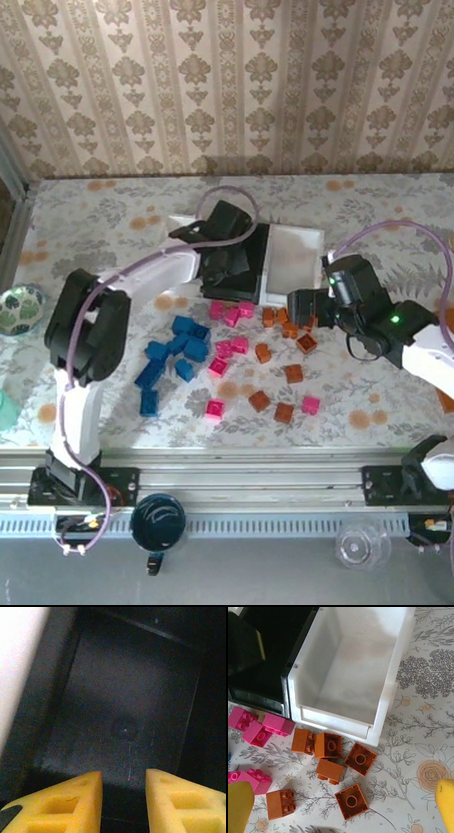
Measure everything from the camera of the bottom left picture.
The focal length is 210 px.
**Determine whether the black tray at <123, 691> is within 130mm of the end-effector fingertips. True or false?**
true

